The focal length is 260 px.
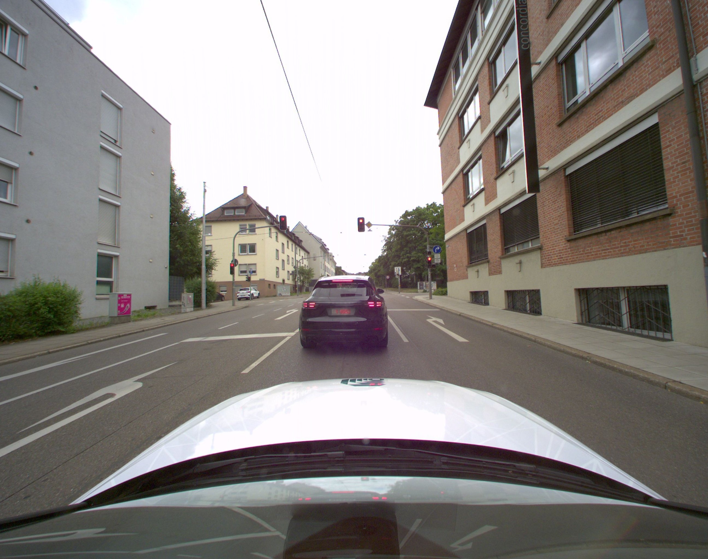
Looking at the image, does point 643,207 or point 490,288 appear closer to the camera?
point 643,207

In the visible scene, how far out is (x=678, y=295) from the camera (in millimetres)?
5387

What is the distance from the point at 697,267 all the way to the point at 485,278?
8670 millimetres

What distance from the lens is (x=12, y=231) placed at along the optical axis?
9.96 metres

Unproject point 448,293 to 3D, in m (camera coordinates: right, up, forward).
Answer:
(6.64, -1.16, 19.63)

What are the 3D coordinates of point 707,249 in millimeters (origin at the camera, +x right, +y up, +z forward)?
(6391, 510, 4853)

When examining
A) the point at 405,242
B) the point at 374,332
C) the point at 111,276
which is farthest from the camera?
the point at 405,242

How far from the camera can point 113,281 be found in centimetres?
1413

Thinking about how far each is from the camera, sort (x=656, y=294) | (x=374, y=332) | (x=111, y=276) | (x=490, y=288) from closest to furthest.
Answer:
(x=374, y=332)
(x=656, y=294)
(x=490, y=288)
(x=111, y=276)

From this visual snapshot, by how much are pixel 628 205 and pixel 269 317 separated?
1255 centimetres

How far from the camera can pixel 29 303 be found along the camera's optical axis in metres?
8.35

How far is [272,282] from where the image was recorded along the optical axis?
1589 inches

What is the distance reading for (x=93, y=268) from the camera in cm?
1288

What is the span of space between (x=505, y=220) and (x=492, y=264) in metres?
2.19

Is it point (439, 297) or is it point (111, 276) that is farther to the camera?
point (439, 297)

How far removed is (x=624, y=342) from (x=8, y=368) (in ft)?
43.3

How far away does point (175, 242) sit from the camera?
62.5ft

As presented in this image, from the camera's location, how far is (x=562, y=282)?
8.46m

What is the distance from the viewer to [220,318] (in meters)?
12.9

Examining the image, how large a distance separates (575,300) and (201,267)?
2277cm

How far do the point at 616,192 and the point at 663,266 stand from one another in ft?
7.32

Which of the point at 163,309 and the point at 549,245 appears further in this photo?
the point at 163,309

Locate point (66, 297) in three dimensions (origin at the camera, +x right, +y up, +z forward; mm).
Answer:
(-10111, -664, 9147)
